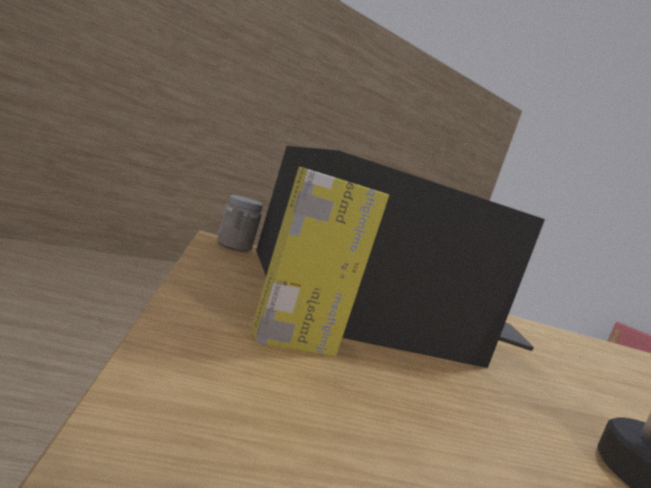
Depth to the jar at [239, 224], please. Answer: About 857 millimetres from the camera.
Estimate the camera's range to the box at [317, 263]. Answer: Close to 478 millimetres.
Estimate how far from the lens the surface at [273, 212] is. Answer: The camera is 851 millimetres from the surface at [273, 212].
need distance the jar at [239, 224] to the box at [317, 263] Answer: Best guess: 413 millimetres.
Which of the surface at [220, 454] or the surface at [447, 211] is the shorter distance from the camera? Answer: The surface at [220, 454] is closer.
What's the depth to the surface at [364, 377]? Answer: The depth is 479 millimetres.
